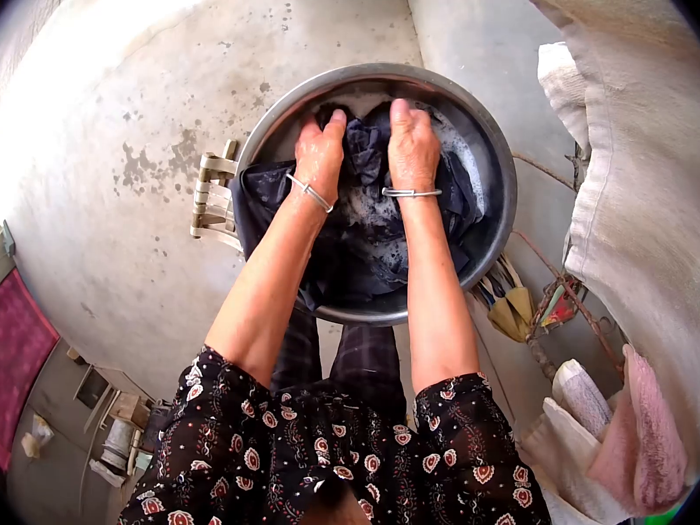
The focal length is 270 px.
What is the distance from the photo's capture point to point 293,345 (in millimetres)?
591

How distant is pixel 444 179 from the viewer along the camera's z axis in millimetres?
331

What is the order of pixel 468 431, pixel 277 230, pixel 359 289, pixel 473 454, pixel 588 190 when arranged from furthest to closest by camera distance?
pixel 359 289 → pixel 277 230 → pixel 468 431 → pixel 473 454 → pixel 588 190

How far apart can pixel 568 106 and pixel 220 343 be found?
1.220 feet

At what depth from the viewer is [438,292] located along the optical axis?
27.2cm

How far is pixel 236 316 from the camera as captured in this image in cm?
23.5

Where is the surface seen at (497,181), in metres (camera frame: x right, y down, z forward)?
(0.196, -0.107, 0.309)

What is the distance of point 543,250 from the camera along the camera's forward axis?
0.406 meters

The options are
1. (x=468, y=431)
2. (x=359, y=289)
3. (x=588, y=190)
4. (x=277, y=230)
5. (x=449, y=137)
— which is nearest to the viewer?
(x=588, y=190)

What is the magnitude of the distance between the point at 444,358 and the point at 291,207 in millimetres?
224

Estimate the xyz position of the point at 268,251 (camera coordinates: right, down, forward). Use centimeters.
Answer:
(-7.8, -1.1, 25.0)

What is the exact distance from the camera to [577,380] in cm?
16.8

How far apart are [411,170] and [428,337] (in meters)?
0.179

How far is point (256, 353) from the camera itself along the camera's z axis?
24.5 centimetres

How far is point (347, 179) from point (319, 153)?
2.44 inches

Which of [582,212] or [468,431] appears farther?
[468,431]

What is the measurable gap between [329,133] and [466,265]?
275 mm

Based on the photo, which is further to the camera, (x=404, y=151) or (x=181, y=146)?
(x=181, y=146)

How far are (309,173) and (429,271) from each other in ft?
0.518

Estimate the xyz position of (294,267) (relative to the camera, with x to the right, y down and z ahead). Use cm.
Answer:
(-5.5, 0.5, 26.5)

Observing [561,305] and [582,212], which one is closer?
[582,212]

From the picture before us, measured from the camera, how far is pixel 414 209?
0.896 ft

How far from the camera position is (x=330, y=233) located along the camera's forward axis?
0.363 metres
